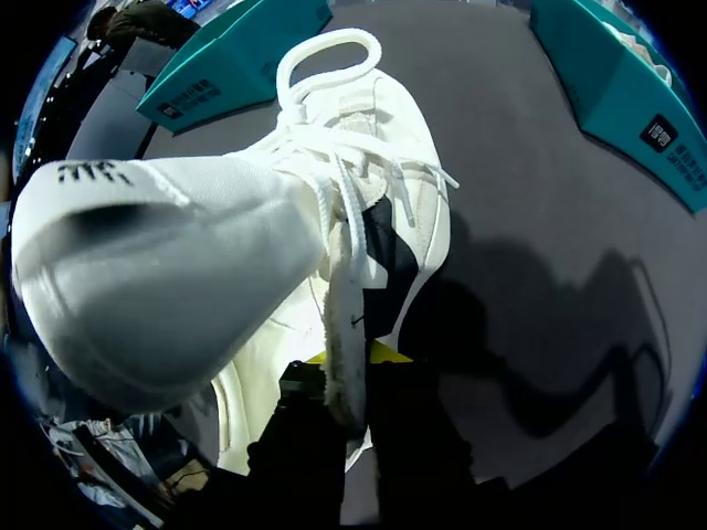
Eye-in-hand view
Tell me the distance from the viewpoint to the surface at (401, 80). I need it in metres. Roughly is fine. 0.22 m
depth of the surface at (461, 283)
I need it in metres. Roughly is fine. 0.17 m
Does the surface at (249, 128) fall at a range of less than 0.18 m from the camera? no
What's the distance to the surface at (530, 345) from the camera position, in metres? Roughly is fine. 0.14 m
Ranking the surface at (266, 105) and the surface at (484, 294) by distance from the camera, which comes out farther? the surface at (266, 105)
